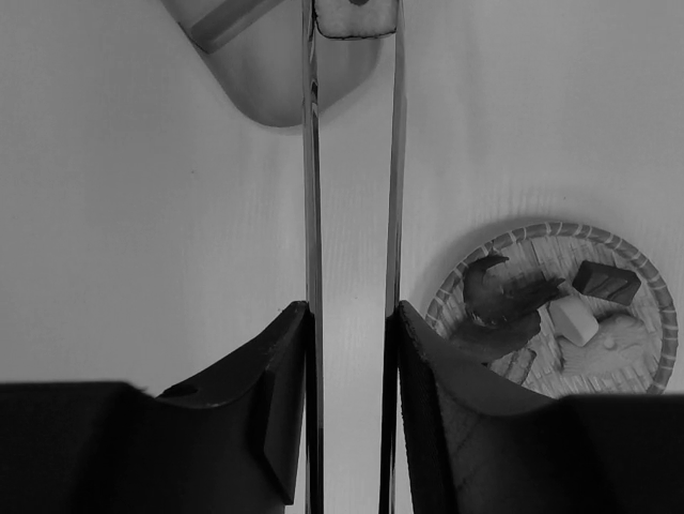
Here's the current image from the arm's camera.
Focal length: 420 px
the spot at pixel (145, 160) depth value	29 cm
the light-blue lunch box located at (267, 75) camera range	28 cm
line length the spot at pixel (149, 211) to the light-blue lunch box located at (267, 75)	13 cm
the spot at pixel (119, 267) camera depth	31 cm
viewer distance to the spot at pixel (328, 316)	31 cm
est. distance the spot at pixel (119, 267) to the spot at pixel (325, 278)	15 cm
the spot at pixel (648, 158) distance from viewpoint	29 cm
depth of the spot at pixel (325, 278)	30 cm
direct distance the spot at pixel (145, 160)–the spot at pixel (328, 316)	17 cm
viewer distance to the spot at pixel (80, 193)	30 cm
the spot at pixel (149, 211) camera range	30 cm
